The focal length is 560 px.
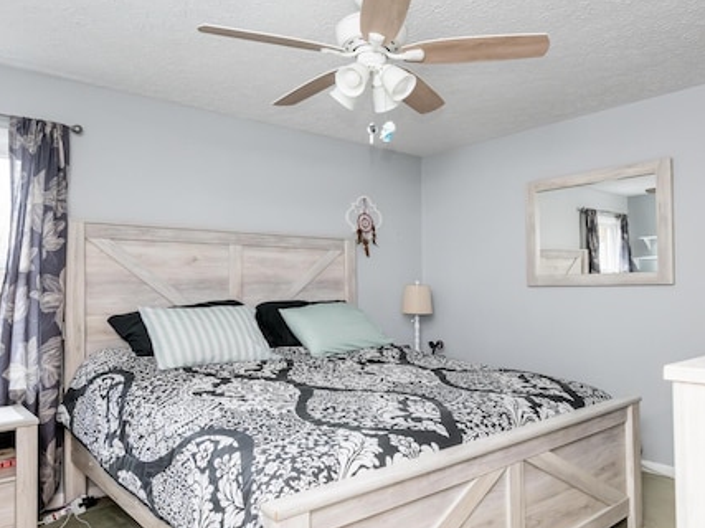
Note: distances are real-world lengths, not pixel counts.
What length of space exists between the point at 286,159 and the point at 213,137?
58 centimetres

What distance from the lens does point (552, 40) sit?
2709mm

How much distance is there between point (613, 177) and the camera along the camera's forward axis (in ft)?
12.1

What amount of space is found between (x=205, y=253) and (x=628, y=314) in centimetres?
280

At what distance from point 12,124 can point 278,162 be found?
5.56 feet

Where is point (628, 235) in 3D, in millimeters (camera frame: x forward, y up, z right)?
(3635, 187, 1800)

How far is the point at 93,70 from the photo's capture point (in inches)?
121

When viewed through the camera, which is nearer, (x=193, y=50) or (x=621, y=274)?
(x=193, y=50)

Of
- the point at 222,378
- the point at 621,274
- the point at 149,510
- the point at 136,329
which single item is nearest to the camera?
the point at 149,510

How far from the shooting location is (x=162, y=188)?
11.6 ft

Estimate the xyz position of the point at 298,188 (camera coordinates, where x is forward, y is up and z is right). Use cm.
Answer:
(420, 56, -41)

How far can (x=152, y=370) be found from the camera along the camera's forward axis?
2769 mm

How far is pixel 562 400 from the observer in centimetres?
240

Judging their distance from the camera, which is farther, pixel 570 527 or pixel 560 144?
pixel 560 144

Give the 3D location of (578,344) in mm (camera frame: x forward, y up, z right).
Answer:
(3881, -563, 1585)

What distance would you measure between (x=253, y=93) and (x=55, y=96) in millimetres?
1104

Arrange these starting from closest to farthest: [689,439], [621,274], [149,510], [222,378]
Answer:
[689,439] → [149,510] → [222,378] → [621,274]

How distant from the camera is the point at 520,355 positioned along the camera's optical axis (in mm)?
4223

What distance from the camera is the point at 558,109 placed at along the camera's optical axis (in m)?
3.74

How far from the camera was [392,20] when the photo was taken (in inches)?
71.1

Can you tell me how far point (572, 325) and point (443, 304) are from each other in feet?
3.90

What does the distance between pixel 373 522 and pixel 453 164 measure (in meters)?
3.65

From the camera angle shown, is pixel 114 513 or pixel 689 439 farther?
pixel 114 513
